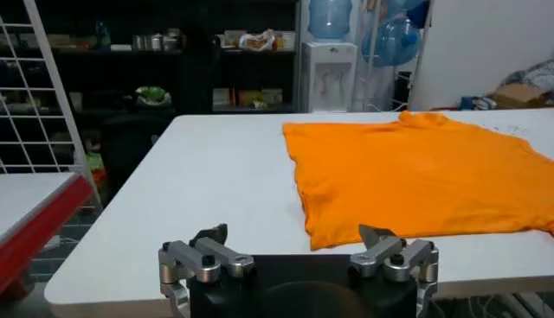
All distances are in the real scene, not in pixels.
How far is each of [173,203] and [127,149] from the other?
97.0 cm

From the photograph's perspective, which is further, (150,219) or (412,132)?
(412,132)

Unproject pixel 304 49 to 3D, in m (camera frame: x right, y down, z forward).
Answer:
(0.160, -0.729, 1.847)

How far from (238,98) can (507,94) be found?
6.754 ft

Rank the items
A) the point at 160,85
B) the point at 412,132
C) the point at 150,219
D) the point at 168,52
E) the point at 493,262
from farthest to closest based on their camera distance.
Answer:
the point at 160,85, the point at 168,52, the point at 412,132, the point at 150,219, the point at 493,262

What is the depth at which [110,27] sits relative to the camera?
1.864 metres

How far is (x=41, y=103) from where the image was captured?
6.163ft

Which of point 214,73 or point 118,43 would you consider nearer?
point 214,73

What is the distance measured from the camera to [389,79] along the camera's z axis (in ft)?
7.319

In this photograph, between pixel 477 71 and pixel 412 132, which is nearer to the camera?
pixel 412 132

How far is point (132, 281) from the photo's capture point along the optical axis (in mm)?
315

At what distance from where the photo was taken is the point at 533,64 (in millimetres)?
2300

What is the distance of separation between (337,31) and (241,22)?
65.8 cm

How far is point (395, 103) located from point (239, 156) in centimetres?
194.8

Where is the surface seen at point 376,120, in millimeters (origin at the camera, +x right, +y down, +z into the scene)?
(267, -113, 780)

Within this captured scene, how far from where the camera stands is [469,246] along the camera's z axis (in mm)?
359

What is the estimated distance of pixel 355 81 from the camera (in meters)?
1.874

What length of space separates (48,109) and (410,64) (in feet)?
8.390

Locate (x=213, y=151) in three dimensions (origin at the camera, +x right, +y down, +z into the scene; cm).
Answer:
(-14.1, -2.1, 60.6)

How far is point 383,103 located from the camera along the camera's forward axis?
2.313 metres

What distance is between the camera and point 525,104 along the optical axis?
2.025 metres

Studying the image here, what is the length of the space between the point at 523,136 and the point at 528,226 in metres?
0.416

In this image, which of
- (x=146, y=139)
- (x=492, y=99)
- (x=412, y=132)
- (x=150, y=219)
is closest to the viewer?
(x=150, y=219)
